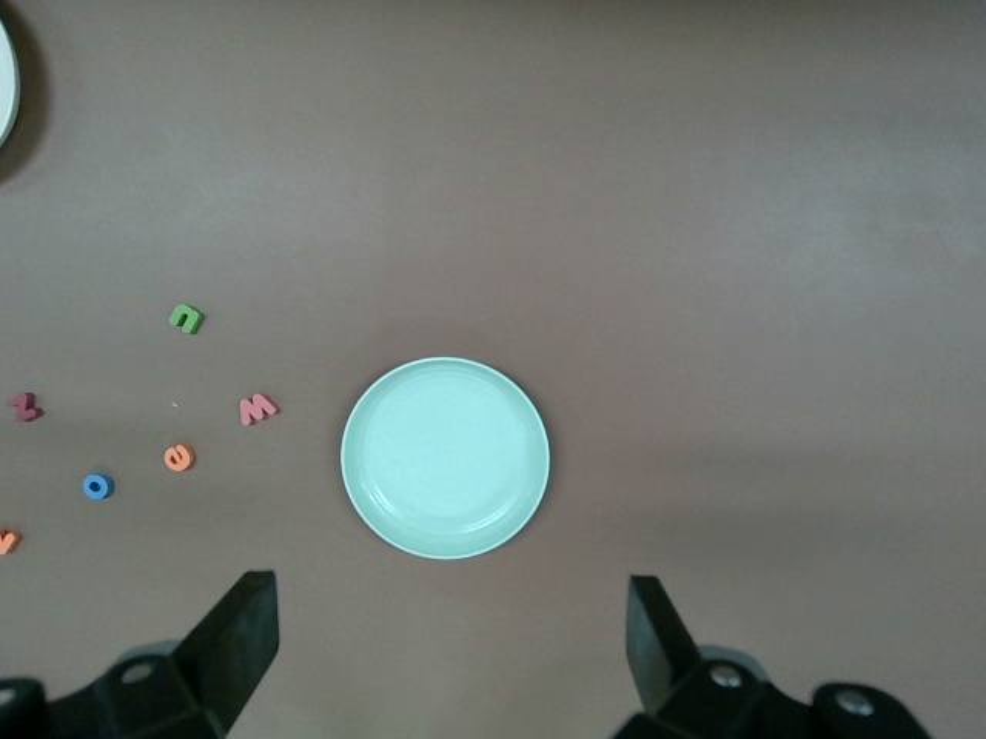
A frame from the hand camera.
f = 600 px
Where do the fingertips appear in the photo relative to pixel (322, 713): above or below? In the photo, the fingertips are above pixel (322, 713).
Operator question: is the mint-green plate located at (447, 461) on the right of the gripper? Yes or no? no
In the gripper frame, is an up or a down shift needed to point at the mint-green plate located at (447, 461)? Shift down.
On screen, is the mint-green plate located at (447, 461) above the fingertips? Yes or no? Yes.
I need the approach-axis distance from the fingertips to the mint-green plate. Roughly 16in ahead of the tips.
